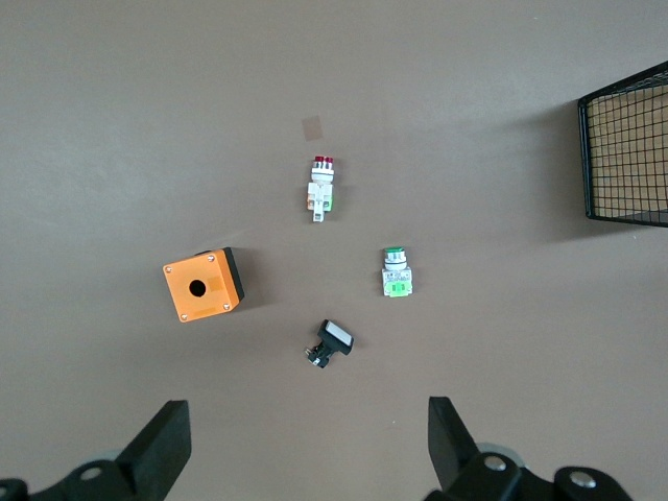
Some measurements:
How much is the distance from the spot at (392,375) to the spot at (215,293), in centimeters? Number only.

27.4

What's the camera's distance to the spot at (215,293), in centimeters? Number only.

50.6

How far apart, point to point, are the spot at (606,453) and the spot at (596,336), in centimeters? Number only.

18.2

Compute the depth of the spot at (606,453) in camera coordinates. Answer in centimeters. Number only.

58.8

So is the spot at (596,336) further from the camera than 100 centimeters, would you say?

no

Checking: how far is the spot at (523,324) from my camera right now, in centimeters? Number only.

56.2

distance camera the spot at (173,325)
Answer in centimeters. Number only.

58.1

